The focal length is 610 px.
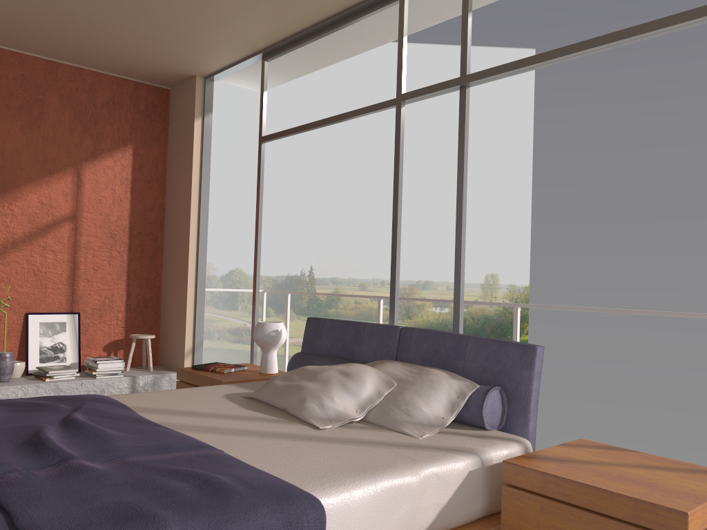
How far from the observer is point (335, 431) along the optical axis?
2524 mm

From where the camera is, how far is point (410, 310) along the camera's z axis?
2293 cm

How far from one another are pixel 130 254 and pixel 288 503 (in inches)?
194

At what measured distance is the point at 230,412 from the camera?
2830mm

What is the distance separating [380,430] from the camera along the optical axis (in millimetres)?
2575

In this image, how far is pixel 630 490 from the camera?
1917mm

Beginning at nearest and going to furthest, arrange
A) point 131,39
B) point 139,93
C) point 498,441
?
point 498,441
point 131,39
point 139,93

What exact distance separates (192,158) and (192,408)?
360cm

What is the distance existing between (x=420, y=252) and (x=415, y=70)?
692 cm

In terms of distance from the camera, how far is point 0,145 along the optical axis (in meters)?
5.36

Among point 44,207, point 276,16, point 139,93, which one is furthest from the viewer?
point 139,93

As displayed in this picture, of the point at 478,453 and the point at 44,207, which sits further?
the point at 44,207

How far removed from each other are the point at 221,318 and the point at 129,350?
16831 millimetres

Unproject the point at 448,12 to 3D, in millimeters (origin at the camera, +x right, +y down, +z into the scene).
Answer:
(684, -1824, 4413)

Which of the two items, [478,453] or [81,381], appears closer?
[478,453]

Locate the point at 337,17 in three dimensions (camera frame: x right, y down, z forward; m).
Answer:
(-0.12, -1.82, 4.50)

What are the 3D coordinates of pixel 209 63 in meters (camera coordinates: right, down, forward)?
(-1.32, -1.85, 5.62)

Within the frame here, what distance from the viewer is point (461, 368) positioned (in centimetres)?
295

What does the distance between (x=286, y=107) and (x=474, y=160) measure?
24.1ft

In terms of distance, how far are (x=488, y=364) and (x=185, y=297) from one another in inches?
150

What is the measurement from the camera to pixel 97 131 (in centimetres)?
591

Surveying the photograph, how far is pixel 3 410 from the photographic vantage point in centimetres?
257

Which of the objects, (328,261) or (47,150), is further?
(328,261)
